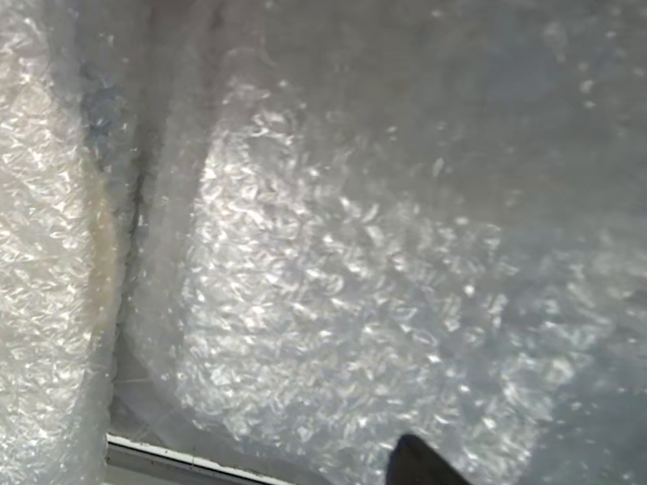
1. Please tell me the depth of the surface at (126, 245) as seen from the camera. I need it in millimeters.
approx. 179 millimeters
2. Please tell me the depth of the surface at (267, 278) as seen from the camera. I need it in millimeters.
approx. 163 millimeters
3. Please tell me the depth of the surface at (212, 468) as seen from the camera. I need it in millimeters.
approx. 246 millimeters
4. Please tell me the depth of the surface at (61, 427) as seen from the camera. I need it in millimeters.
approx. 189 millimeters
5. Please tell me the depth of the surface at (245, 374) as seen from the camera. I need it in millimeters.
approx. 178 millimeters
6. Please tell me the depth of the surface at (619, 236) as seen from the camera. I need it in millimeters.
approx. 159 millimeters
